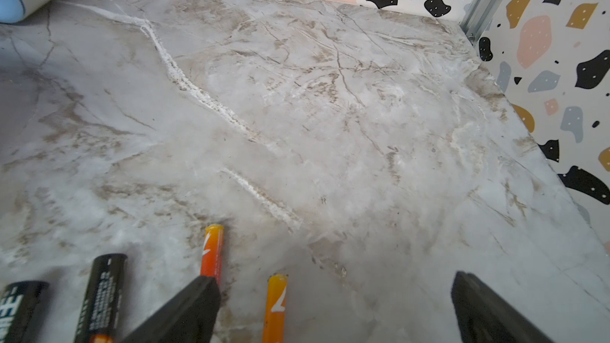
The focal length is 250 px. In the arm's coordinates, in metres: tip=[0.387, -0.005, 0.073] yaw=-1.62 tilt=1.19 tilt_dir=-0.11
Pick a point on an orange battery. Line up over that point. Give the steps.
Orange battery: at (274, 317)
Going straight down, the gripper lands at: (321, 317)
Gap right in the picture ≈ -0.025 m
Gap up in the picture ≈ -0.002 m
Picture right, in the arm's axes = (cos(yaw), sin(yaw)) = (cos(-1.62), sin(-1.62)) = (-0.049, -0.999)
Picture up, in the arm's axes = (-sin(yaw), cos(yaw)) = (0.999, -0.049)
Move = gap right · picture right + gap up · picture up = -0.025 · (-0.049, -0.999) + (-0.002) · (0.999, -0.049) = (-0.001, 0.025) m
New position = tip + move = (0.387, -0.005) + (-0.001, 0.025) = (0.386, 0.020) m
Length of the move = √((-0.001)² + 0.025²) = 0.025 m
Already lined up (within 0.02 m)? 0.025 ≥ 0.02, so no
